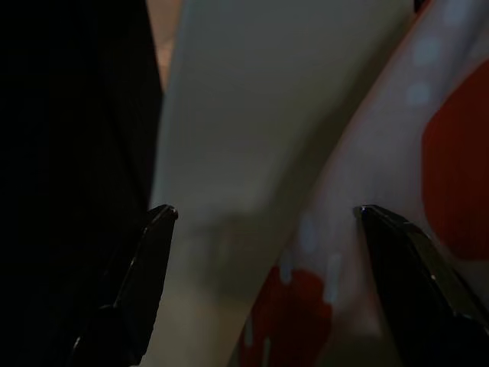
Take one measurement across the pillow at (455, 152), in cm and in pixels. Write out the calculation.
True size: about 5.9 cm
Edges: (455, 89), (455, 255)
Apparent size = 255 - 89 = 166 px
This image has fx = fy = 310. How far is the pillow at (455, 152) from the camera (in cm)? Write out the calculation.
Depth = focal length * true size / apparent size = 310 * 5.9 / 166 = 11.0 cm
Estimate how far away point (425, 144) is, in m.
0.115
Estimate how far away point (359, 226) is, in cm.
11.1
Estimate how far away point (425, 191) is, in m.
0.115
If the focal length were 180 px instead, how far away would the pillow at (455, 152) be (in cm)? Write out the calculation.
Depth = focal length * true size / apparent size = 180 * 5.9 / 166 = 6.4 cm
